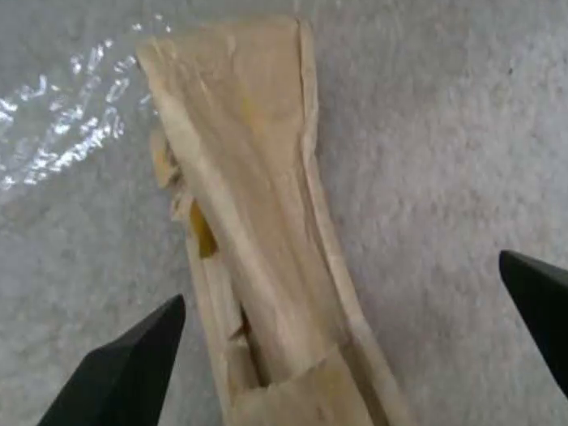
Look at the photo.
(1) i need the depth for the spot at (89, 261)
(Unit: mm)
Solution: 169 millimetres
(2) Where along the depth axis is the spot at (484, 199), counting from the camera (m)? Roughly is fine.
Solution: 0.17 metres
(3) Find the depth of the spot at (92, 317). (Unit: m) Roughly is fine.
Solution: 0.16 metres
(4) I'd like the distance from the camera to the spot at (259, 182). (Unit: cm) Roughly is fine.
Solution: 12 centimetres
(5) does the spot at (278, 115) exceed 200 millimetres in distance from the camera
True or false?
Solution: false
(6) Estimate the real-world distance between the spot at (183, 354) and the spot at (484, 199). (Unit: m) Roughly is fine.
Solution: 0.14 metres
